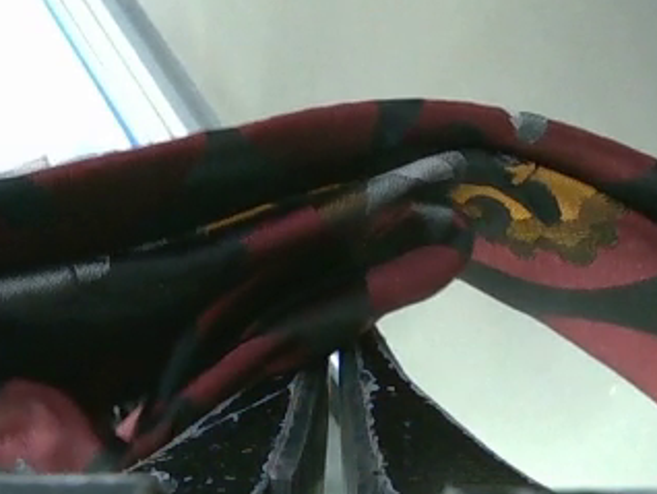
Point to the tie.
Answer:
(313, 232)

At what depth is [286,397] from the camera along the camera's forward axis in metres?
0.10

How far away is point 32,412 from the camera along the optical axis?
0.351 ft

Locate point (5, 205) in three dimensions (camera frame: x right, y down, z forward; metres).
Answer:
(-0.041, -0.005, 0.103)

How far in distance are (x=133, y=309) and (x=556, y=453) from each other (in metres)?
0.15

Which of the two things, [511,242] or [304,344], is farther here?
[511,242]

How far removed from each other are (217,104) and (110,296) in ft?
0.75

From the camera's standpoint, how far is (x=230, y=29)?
0.965 ft

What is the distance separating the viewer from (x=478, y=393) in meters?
0.25

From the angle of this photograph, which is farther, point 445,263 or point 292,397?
point 445,263

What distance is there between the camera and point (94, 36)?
43.7 cm

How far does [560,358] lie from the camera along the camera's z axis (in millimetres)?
205

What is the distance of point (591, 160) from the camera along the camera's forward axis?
5.62 inches

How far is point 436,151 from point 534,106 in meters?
0.05

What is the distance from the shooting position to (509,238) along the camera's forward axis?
5.96 inches

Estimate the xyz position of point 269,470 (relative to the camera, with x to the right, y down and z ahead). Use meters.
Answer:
(-0.006, 0.022, 0.079)

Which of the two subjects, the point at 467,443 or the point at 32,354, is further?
the point at 32,354
